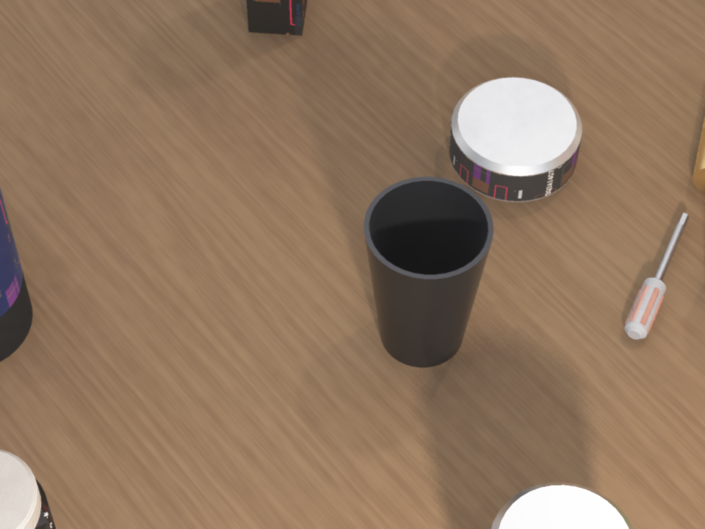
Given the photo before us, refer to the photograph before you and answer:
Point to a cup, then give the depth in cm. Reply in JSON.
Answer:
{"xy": [426, 245], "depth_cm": 97.5}

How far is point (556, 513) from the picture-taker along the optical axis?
2.635 feet

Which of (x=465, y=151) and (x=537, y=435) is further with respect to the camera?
(x=465, y=151)

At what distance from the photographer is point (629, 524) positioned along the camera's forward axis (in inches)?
31.60

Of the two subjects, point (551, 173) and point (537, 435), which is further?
point (551, 173)

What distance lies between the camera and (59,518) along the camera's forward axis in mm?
924

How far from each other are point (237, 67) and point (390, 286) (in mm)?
282

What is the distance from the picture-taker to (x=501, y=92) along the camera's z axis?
1072mm

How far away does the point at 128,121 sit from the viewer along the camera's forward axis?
3.617 ft

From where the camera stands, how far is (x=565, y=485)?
0.813 meters

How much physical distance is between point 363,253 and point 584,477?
0.205 meters

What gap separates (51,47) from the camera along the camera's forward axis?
3.752 ft

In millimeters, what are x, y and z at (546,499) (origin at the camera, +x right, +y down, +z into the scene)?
(96, 117, 808)

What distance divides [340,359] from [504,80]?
22.8cm

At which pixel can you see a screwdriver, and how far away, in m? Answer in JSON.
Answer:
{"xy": [653, 289], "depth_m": 1.002}

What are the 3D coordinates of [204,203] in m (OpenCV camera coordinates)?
(-0.096, -0.039, 1.060)

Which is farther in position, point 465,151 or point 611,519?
point 465,151

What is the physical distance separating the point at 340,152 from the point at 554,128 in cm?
14.3

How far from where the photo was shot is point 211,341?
0.996m
